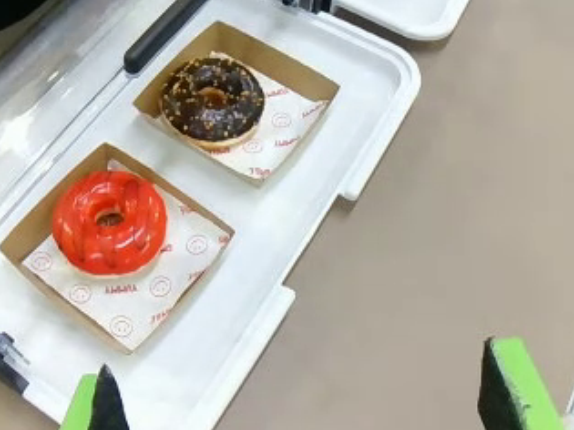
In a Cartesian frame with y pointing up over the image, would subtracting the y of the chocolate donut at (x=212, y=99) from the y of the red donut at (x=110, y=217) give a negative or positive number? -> negative
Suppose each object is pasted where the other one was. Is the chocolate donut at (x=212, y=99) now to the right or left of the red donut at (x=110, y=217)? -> left
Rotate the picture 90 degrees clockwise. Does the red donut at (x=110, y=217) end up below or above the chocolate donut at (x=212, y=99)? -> above
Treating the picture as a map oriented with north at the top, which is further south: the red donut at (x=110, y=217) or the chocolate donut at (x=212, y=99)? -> the red donut
